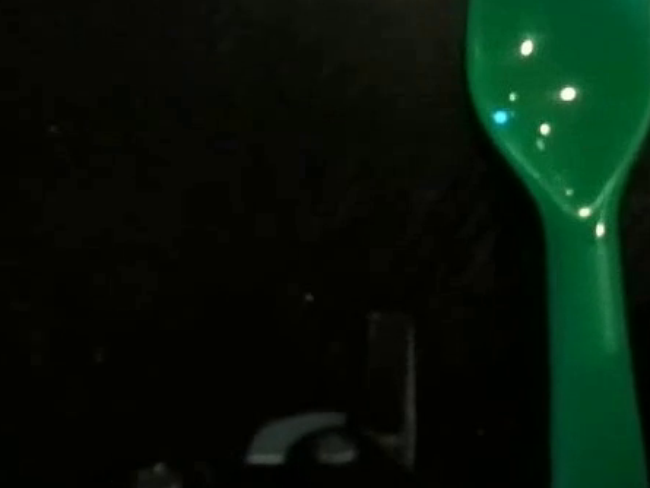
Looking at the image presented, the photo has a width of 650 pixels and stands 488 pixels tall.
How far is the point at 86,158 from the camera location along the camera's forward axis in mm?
192

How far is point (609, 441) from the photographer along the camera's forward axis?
174 millimetres

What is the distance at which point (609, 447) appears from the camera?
6.83 inches

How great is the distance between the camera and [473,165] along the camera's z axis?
0.19 m

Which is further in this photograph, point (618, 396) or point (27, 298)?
point (27, 298)

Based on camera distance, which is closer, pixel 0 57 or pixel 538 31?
pixel 538 31

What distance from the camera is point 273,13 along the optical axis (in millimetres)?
189

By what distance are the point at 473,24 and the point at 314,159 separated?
0.04 m

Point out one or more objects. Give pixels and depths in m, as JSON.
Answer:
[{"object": "spoon", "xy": [586, 295], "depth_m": 0.175}]

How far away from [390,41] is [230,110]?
30mm

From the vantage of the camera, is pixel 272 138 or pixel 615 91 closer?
pixel 615 91

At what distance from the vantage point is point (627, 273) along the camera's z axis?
0.608 ft

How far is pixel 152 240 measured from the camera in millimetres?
192

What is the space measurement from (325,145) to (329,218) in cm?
1.3

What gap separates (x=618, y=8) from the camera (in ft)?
0.55

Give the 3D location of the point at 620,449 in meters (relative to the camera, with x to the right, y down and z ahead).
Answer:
(0.049, 0.034, 0.173)

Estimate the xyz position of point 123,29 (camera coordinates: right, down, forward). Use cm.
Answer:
(-3.4, -3.7, 19.1)
